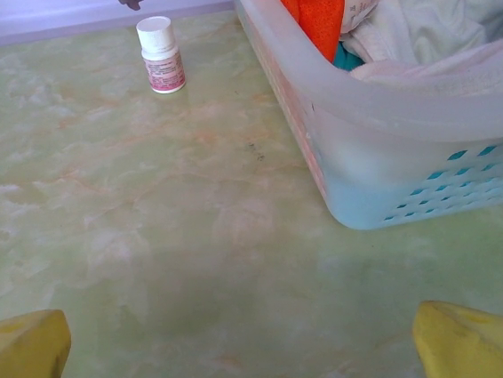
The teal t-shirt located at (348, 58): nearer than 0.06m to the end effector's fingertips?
no
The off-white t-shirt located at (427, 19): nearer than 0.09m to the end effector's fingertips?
no
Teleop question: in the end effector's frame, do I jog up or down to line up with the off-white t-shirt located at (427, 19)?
up
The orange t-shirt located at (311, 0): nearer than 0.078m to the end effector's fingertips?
no
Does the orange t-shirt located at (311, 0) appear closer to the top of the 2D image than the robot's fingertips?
yes
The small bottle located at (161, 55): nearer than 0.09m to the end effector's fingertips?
no
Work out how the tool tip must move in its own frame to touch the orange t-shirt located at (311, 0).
0.031m to the right / 0.083m up / 0.094m forward
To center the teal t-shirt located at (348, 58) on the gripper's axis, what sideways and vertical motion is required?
0.053m to the right / 0.059m up
